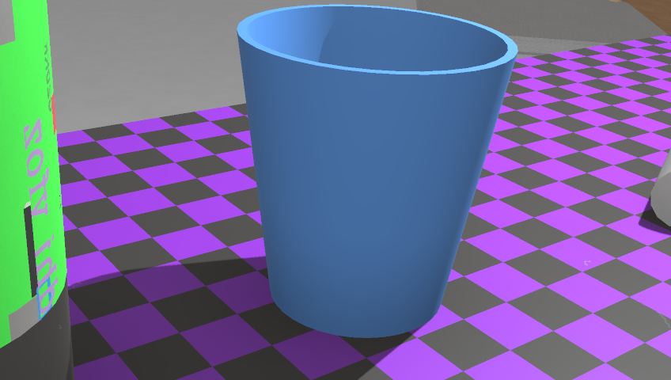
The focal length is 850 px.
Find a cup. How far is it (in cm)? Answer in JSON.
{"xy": [367, 155], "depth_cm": 23.7}
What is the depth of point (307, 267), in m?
0.264
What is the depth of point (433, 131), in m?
0.236
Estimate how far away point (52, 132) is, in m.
0.198
